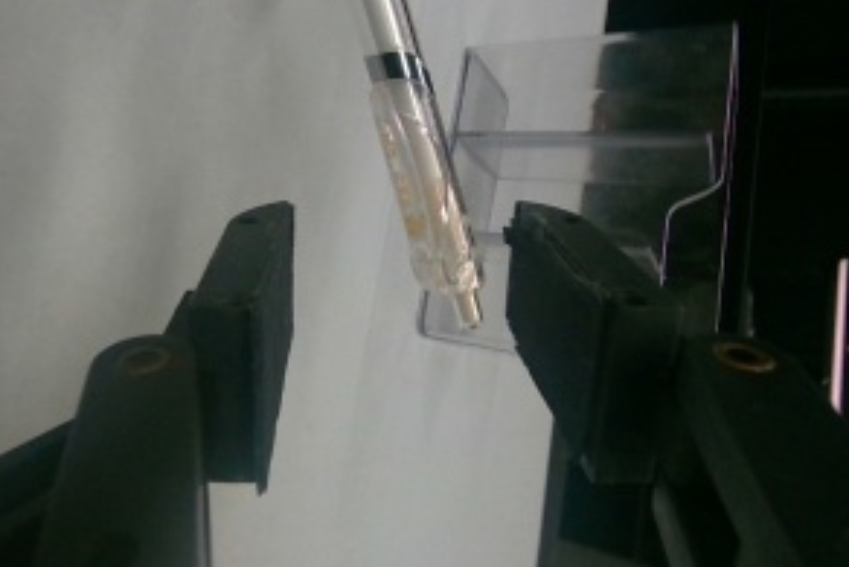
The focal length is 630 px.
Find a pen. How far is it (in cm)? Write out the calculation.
Pixel: (446, 268)
Edges: (374, 103), (431, 88)
Size in the image = sqrt((431 - 374)^2 + (103 - 88)^2) = 59 px
Physical size ≈ 1.2 cm
Distance = focal length * physical size / size in the image = 630 * 1.2 / 59 = 12.8 cm
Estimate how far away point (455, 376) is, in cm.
28.2
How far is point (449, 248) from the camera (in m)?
0.13
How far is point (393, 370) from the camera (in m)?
0.23
